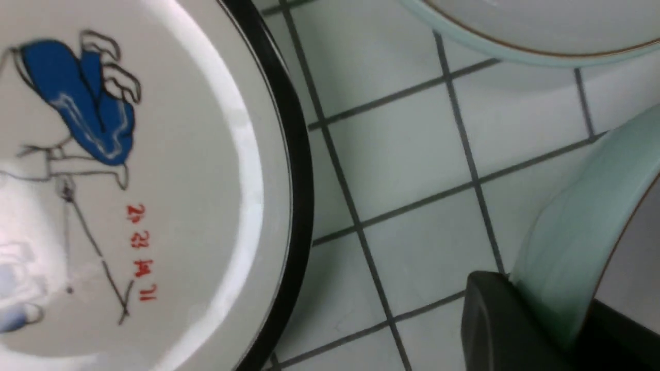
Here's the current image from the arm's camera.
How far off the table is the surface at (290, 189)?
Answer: About 19 mm
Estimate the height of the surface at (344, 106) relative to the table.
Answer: About 0 mm
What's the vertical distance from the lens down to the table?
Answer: About 163 mm
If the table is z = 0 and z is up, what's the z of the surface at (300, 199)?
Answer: About 21 mm
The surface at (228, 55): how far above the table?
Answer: About 16 mm
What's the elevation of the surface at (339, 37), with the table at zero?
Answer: About 0 mm
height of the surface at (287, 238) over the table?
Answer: About 16 mm
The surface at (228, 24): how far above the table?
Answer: About 21 mm
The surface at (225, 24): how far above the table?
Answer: About 21 mm
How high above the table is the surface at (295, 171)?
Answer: About 22 mm
